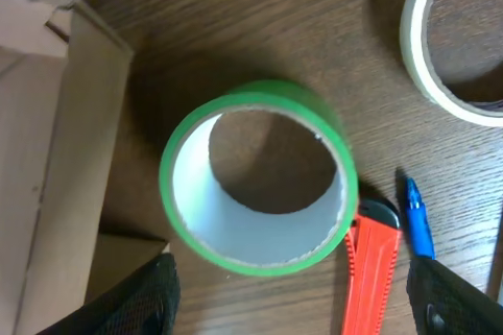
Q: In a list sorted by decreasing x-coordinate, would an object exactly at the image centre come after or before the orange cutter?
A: After
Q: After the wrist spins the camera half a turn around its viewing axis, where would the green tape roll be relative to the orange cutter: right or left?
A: Right
